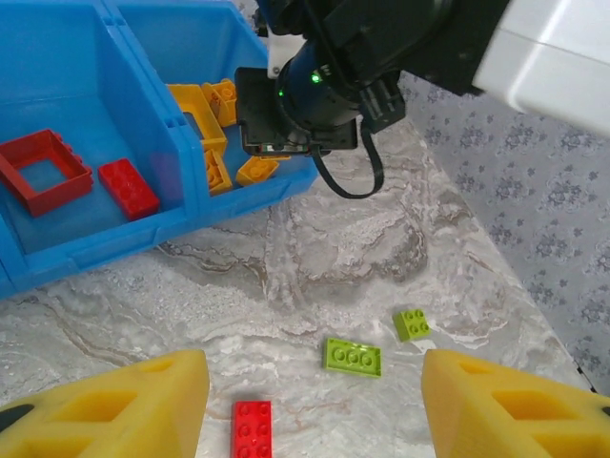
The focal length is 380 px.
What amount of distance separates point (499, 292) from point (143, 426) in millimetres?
574

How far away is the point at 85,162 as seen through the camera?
39.5 centimetres

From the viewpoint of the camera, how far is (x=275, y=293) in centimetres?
40.7

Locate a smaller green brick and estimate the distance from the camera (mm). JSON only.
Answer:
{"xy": [412, 324], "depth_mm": 431}

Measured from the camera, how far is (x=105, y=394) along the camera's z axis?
0.070 meters

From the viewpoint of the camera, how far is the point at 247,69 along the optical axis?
293mm

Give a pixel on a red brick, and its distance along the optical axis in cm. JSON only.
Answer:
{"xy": [252, 429], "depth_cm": 31.4}

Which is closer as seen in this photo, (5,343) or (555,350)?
(5,343)

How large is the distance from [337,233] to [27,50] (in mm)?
377

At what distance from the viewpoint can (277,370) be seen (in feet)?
1.200

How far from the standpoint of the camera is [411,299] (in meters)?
0.474

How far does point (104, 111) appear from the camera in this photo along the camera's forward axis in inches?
17.15

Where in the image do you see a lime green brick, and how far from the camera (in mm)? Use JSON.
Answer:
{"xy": [353, 356], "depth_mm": 394}

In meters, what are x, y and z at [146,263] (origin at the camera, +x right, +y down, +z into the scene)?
(-0.162, 0.034, 0.370)

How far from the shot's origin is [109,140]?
1.378 ft

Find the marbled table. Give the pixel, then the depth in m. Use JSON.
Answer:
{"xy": [286, 277], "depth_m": 0.423}

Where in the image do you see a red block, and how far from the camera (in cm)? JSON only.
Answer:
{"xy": [129, 188], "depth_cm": 37.8}

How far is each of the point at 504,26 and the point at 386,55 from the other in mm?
47

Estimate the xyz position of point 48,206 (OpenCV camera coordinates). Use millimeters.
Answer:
(-246, -22, 348)

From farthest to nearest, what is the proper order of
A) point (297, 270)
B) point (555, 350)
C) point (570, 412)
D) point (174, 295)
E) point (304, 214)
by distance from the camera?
point (555, 350) → point (304, 214) → point (297, 270) → point (174, 295) → point (570, 412)

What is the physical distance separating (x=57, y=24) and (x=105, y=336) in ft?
0.978

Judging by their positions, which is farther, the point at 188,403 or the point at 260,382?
the point at 260,382
